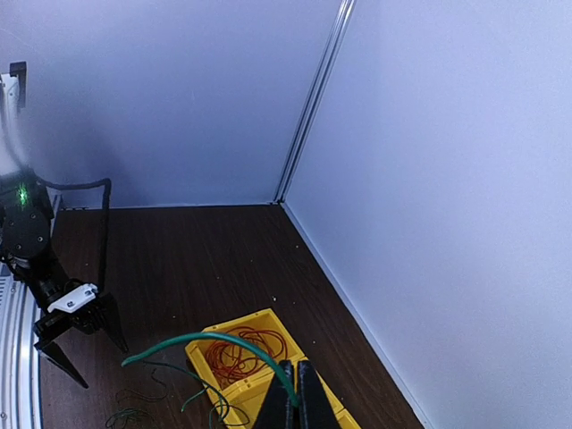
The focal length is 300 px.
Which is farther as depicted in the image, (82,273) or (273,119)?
(273,119)

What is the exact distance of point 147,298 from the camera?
1.896ft

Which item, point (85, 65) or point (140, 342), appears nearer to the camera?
point (140, 342)

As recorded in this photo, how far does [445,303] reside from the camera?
0.526 metres

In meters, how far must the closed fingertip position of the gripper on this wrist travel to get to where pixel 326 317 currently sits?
0.638

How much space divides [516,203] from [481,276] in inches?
5.73

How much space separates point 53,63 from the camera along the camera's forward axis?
48.9 centimetres

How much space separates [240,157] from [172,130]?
0.767 feet

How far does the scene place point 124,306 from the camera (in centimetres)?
54.3

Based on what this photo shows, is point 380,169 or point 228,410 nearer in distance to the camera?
point 228,410

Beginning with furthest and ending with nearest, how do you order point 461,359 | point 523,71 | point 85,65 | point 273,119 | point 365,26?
point 273,119 > point 365,26 > point 85,65 > point 461,359 > point 523,71

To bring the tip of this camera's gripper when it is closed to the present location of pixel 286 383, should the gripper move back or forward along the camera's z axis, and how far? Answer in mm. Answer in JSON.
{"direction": "back", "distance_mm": 18}

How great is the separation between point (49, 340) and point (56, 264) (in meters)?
0.094

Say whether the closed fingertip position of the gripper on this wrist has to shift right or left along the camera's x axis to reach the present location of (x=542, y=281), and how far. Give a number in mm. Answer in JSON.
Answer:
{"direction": "right", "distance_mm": 401}

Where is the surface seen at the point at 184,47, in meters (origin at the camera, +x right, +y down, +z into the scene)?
(-0.255, -0.397, 0.627)

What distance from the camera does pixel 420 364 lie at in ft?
1.857

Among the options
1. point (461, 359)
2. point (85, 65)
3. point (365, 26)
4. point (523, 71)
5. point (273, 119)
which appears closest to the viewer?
point (523, 71)

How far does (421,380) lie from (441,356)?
8.6 centimetres

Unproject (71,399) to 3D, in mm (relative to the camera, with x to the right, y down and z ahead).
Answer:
(-372, 318, 351)

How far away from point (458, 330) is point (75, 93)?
0.989 metres

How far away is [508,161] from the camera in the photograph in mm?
414

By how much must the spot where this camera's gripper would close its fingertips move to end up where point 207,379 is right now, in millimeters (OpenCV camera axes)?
(-143, 232, 362)

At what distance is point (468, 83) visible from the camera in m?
0.462

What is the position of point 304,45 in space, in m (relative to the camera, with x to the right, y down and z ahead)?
(0.039, -0.464, 0.754)

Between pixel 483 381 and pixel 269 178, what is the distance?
0.846 meters

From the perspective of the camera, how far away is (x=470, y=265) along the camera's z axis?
48.3 centimetres

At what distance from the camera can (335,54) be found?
783mm
